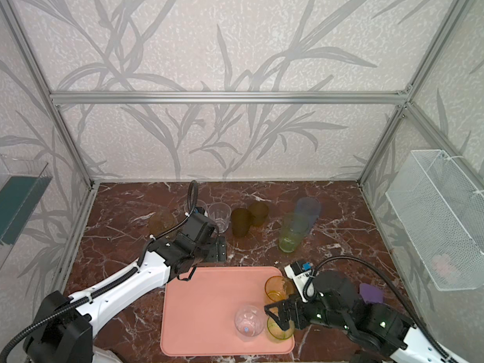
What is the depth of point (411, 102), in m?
0.97
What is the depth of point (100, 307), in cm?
45.3
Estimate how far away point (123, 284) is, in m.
0.50
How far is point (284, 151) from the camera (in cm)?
117.8
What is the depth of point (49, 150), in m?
1.01
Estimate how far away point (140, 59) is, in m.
0.90
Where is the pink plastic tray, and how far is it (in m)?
(197, 319), 0.856 m
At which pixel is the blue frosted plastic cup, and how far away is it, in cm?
(307, 210), 100.7 cm
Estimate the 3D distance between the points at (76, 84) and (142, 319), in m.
0.78
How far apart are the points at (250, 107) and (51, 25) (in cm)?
64.8
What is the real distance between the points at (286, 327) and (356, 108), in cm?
80.7
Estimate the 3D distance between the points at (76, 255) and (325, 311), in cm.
83.3
